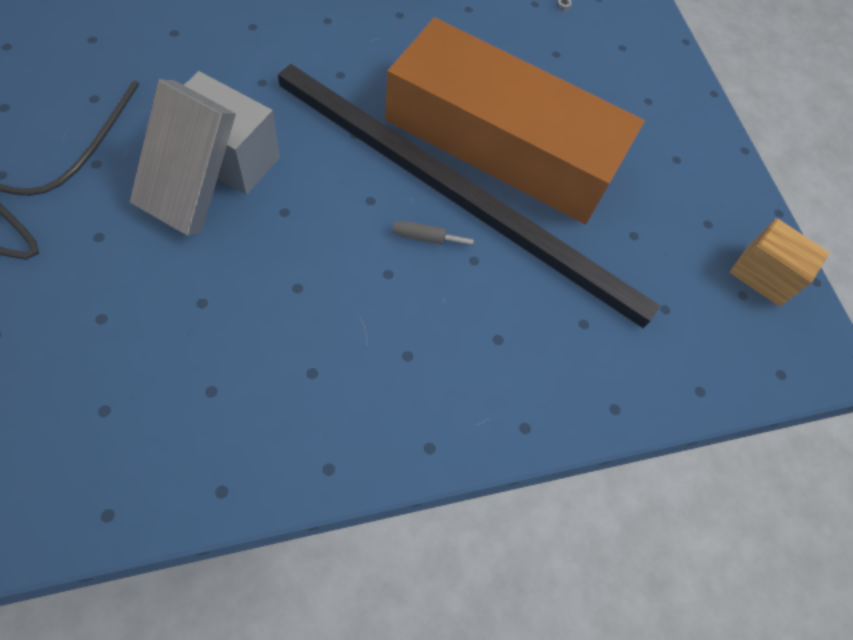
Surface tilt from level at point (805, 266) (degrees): 1
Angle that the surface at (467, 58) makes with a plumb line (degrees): 90
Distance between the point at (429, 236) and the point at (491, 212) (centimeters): 4.1
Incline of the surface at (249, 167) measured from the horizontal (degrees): 90
